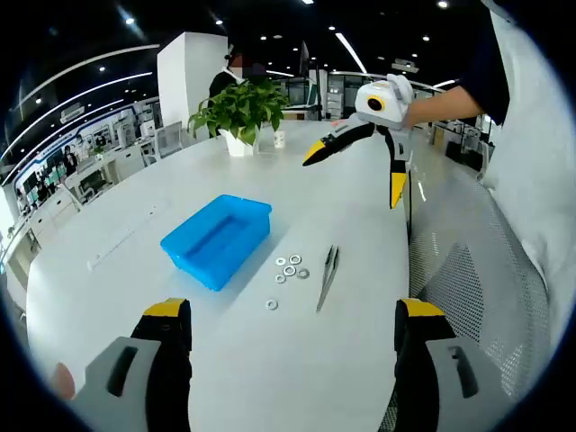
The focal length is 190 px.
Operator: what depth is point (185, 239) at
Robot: 12 inches, roughly.
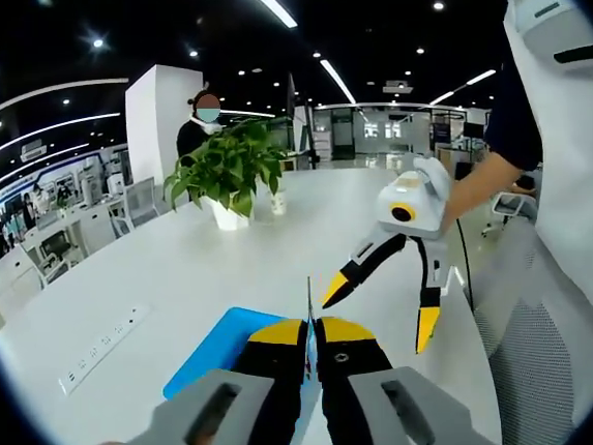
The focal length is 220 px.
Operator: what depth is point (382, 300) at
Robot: 13 inches, roughly.
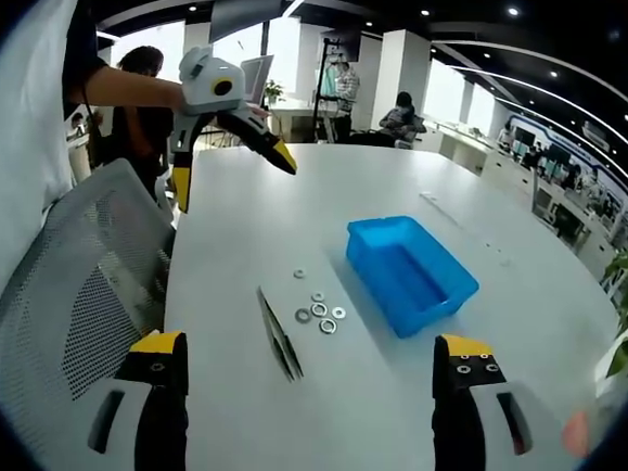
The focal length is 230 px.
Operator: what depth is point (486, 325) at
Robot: 9 inches, roughly.
